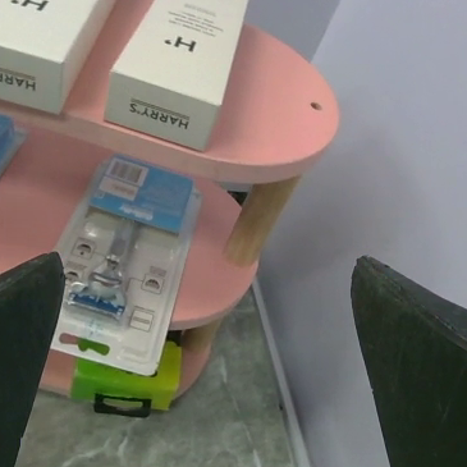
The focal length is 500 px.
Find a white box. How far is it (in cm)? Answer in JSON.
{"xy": [169, 73], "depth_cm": 25.6}
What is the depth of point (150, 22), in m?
0.286
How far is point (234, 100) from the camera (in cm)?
31.8
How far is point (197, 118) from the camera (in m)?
0.256
